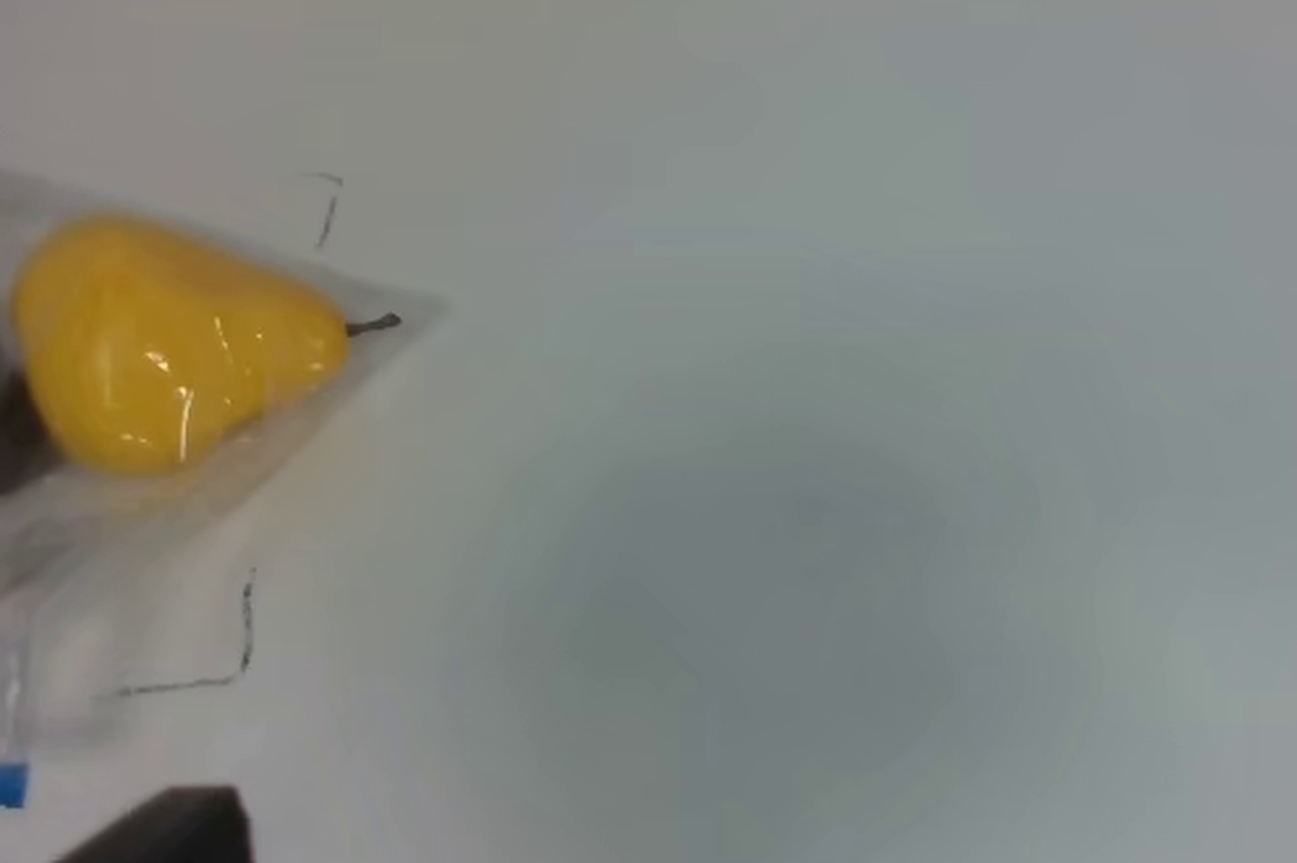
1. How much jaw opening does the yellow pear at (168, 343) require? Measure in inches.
3.0 in
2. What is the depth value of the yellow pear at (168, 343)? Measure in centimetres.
46.9 cm
